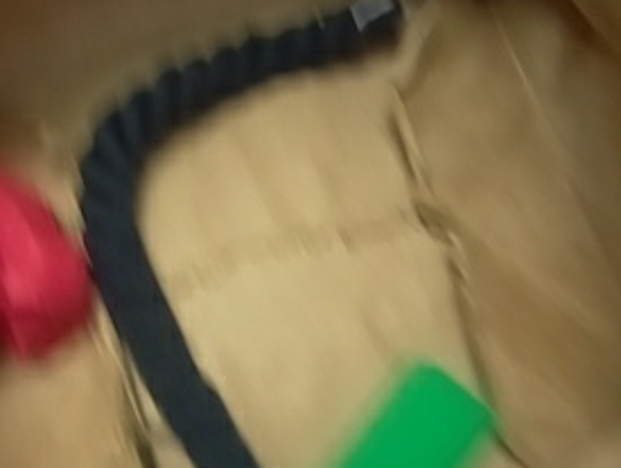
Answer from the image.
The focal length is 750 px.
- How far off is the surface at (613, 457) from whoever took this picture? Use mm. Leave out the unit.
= 221
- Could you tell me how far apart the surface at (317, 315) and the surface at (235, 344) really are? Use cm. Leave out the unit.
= 2.7
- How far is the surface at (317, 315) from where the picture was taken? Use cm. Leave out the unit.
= 23.1
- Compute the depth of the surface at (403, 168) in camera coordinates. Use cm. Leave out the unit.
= 24.8
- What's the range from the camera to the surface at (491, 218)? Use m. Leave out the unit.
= 0.246
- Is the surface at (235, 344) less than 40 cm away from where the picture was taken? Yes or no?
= yes
